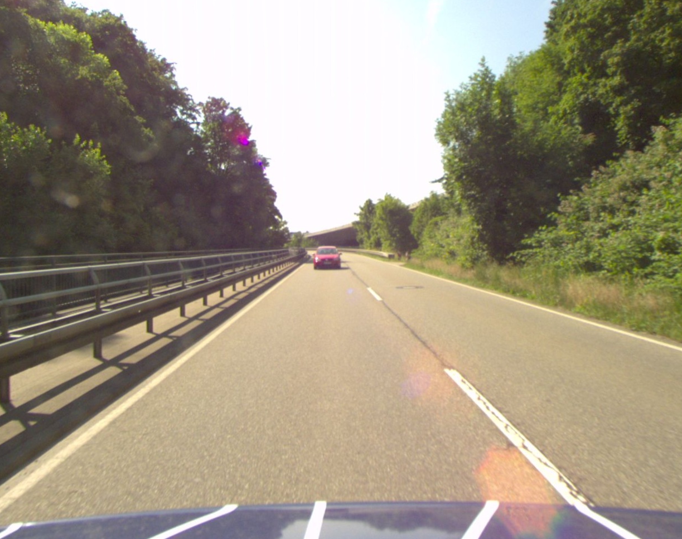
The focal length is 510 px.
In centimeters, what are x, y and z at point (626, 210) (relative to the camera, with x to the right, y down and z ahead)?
(779, -163, 1414)

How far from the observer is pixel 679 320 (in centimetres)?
835

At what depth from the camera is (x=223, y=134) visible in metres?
55.3

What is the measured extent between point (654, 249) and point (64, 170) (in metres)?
21.7

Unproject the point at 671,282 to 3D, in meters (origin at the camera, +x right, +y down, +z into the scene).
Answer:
(6.32, 0.22, 9.99)

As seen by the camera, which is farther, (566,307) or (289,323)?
(566,307)

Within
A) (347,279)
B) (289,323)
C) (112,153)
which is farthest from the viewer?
(112,153)

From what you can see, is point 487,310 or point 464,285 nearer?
point 487,310

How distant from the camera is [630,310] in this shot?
31.6ft

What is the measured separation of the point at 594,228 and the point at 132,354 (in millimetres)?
12680

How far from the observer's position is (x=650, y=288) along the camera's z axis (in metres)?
10.1

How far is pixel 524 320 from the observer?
10.8 meters

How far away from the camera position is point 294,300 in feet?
51.0

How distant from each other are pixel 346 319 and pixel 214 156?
46.3m

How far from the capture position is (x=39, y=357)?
4.66 m

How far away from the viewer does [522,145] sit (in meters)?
19.2

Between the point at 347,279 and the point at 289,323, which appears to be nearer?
the point at 289,323

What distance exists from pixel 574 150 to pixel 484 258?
5.20 meters

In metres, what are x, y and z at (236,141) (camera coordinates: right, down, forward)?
(-11.60, -14.28, 55.41)

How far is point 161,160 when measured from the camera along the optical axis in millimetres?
52577

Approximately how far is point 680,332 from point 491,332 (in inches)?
111

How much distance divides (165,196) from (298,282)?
35.1 metres

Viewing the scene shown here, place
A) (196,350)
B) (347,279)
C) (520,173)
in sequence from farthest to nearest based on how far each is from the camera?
(347,279), (520,173), (196,350)
